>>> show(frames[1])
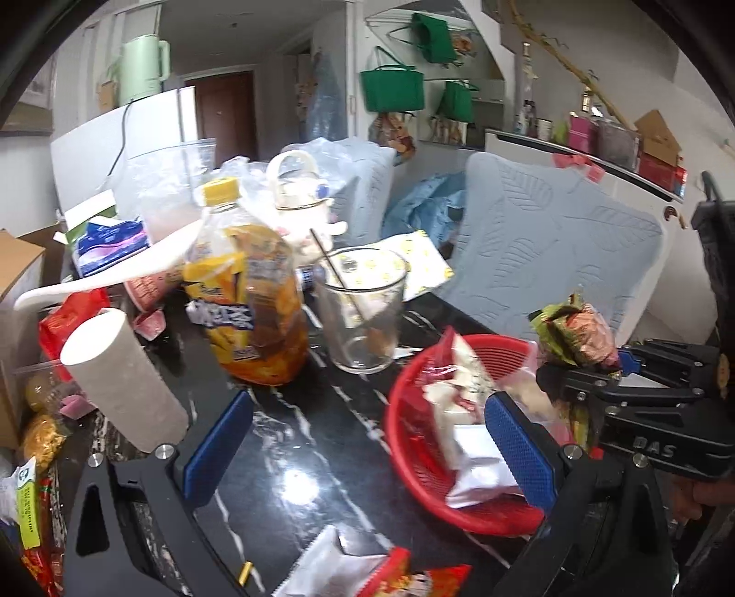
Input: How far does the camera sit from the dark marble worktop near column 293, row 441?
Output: 22.5 cm
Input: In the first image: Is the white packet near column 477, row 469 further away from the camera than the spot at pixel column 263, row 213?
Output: no
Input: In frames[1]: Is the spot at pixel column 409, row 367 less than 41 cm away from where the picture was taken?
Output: yes
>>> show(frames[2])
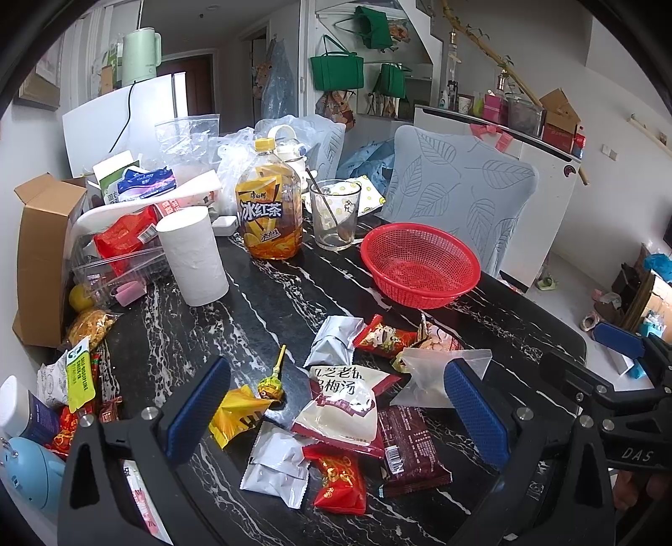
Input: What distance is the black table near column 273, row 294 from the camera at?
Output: 36.8 cm
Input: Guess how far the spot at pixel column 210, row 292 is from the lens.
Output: 34.0 cm
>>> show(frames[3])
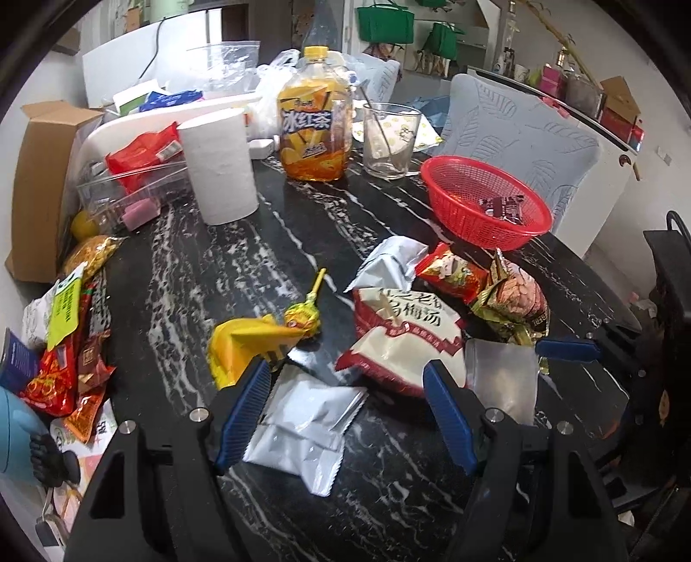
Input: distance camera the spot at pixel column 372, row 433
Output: 15.7 cm
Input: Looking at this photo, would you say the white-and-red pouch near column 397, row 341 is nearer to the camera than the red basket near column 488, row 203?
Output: yes
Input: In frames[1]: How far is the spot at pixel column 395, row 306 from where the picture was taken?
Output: 24.2 cm
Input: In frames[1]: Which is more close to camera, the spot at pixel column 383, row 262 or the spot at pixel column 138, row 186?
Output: the spot at pixel column 383, row 262
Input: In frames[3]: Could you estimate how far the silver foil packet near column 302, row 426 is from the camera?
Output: 13.5 cm
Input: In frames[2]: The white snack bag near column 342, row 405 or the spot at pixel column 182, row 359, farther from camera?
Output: the spot at pixel column 182, row 359
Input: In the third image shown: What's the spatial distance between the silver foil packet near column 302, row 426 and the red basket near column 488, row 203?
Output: 34.3 cm
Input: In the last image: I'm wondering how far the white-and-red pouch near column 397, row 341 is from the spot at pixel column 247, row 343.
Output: 8.9 cm
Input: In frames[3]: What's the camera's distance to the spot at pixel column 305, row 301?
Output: 21.8 cm
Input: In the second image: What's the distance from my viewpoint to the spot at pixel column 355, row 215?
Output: 41.9 cm
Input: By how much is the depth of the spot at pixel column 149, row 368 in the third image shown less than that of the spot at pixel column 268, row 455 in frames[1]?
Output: 4.0 cm
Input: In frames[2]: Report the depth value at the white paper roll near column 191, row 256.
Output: 29.3 cm
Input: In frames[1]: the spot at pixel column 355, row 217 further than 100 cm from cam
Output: no
